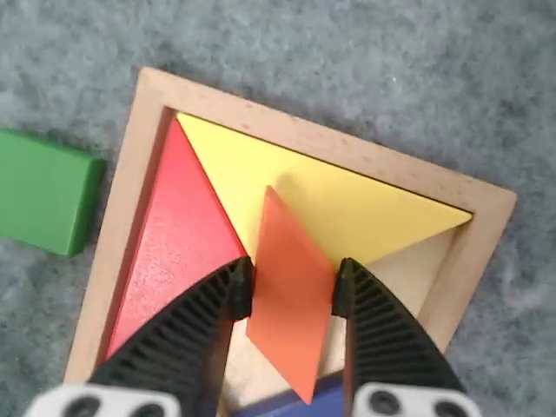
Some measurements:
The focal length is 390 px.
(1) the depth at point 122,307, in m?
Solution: 0.14 m.
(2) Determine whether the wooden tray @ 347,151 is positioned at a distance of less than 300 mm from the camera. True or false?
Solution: True.
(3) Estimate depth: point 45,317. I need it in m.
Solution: 0.15 m.
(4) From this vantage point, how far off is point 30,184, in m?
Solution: 0.13 m.
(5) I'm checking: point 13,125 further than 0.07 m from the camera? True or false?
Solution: True.
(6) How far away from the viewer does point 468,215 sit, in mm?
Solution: 124 mm.
